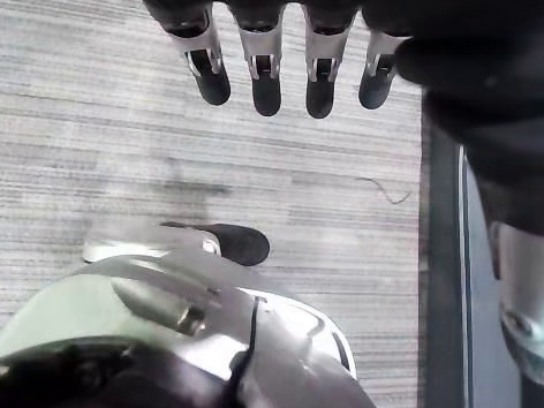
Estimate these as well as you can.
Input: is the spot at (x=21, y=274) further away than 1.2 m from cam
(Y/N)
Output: N.
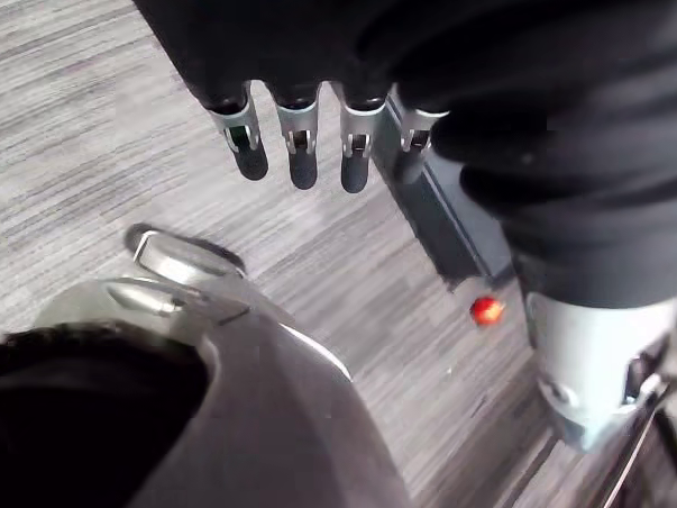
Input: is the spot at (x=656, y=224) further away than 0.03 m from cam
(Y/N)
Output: Y.
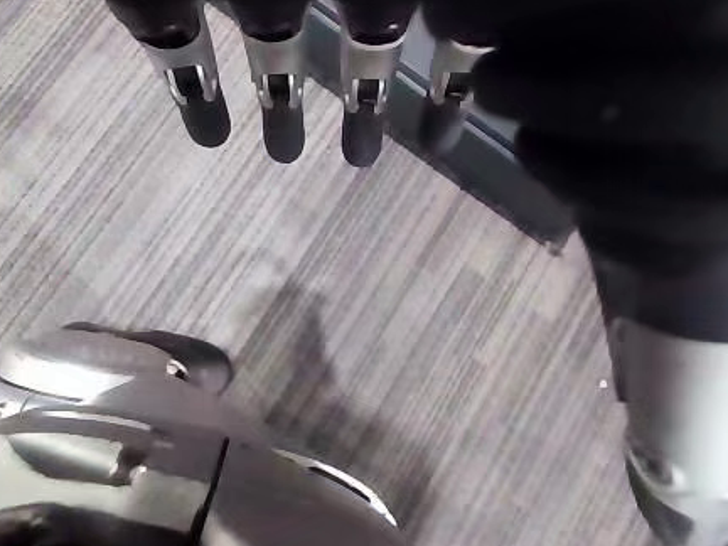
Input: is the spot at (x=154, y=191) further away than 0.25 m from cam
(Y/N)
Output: Y.
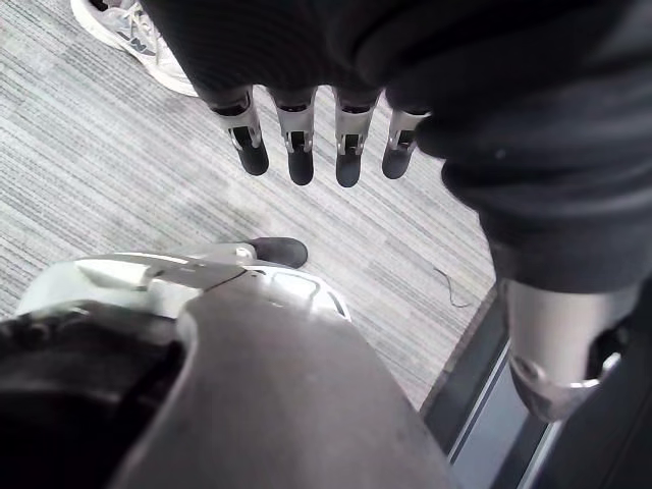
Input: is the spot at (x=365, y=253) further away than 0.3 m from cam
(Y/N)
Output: Y.
